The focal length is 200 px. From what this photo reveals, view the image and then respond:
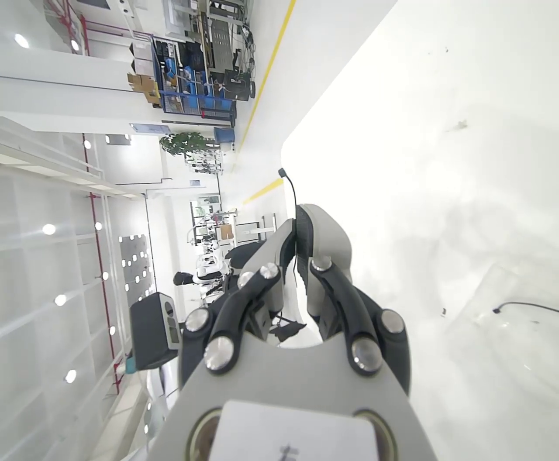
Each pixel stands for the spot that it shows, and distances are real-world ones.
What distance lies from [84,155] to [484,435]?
7379 mm

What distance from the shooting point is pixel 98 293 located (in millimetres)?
4768

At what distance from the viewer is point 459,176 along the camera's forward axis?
0.198m

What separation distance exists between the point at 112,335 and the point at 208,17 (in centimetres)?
709.2

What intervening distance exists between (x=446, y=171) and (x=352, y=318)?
0.217 m

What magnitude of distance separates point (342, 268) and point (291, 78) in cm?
240.0

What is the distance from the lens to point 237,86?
322.3cm

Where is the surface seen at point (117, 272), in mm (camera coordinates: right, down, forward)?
(-4808, 1533, 5243)

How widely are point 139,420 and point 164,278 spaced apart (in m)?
3.027

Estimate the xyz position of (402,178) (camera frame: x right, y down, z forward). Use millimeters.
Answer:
(141, -49, 256)

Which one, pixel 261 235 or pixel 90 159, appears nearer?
pixel 261 235

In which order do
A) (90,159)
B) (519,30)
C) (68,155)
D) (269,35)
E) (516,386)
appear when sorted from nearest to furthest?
(519,30) → (516,386) → (269,35) → (68,155) → (90,159)

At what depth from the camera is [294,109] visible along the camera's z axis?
202.0 cm

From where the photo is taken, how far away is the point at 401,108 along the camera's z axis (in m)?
0.249

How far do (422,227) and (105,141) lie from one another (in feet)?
24.506

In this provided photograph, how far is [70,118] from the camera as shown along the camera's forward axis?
11.326ft

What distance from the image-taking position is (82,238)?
4.704m

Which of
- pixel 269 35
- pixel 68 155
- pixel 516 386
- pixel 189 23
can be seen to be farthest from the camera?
pixel 68 155

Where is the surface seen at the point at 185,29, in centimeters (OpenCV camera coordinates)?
(-170.6, -287.5, 300.5)

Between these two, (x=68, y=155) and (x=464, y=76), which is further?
(x=68, y=155)

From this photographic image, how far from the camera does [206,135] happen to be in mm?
4843

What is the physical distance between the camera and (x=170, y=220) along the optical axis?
5.800m
